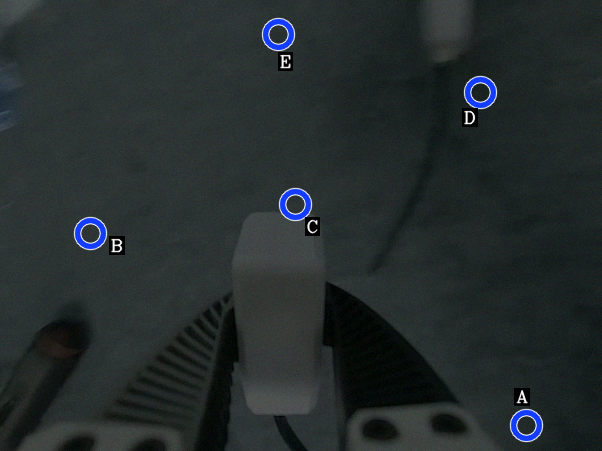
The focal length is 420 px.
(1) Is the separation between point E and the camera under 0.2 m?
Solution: No
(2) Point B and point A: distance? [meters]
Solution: 0.324 m
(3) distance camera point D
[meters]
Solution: 0.253 m
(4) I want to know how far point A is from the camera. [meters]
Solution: 0.252 m
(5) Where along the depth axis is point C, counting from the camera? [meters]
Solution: 0.284 m
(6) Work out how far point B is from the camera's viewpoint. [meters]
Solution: 0.326 m
